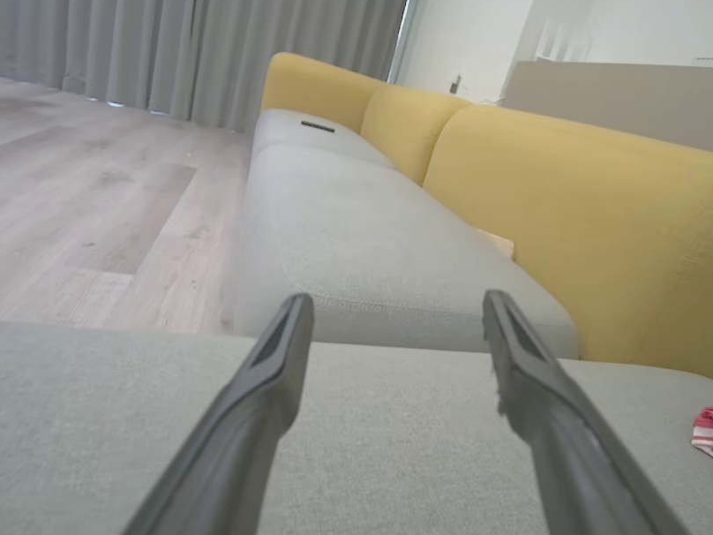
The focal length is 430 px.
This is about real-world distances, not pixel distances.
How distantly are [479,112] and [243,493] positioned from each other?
4.971 ft

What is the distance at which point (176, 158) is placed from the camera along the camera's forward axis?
2328 millimetres

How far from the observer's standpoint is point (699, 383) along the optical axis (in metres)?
0.561

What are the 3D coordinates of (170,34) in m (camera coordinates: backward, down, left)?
(-3.183, -1.680, 1.335)

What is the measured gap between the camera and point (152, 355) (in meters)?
0.347

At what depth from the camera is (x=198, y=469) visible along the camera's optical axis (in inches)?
2.55

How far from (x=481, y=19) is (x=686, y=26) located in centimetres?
103.0

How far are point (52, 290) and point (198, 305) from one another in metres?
0.308

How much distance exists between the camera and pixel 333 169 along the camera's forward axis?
47.24 inches

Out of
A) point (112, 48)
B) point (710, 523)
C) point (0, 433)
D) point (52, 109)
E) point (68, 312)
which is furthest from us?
point (112, 48)

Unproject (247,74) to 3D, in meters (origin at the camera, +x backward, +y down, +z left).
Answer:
(-3.386, -1.490, 0.835)

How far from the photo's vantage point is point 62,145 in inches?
79.43

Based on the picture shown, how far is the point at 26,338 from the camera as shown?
34.0 cm

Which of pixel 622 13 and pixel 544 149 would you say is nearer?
pixel 544 149

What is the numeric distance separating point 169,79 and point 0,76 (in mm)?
1115

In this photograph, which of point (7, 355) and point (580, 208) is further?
point (580, 208)

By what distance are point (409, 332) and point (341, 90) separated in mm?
2421

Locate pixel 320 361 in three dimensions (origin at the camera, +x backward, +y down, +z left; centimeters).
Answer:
(-38.7, 8.4, 3.1)

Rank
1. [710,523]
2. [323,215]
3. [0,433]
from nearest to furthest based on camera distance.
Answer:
1. [0,433]
2. [710,523]
3. [323,215]

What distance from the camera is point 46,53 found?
3.084 meters

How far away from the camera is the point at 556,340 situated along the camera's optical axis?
0.697m

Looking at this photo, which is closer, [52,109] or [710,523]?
[710,523]

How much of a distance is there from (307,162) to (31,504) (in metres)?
1.092
